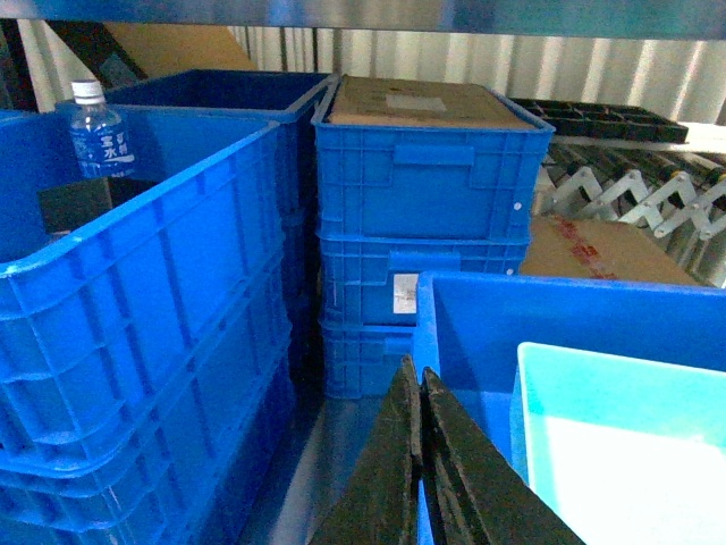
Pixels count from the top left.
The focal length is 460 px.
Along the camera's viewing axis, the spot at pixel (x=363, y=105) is 682 mm out.
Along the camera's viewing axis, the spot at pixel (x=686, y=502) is 459 mm out.
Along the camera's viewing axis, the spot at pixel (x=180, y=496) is 425 mm out.
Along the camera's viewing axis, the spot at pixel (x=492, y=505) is 65 mm out.
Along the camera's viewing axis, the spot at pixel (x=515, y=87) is 1553 mm out.
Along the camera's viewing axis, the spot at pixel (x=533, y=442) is 509 mm out.
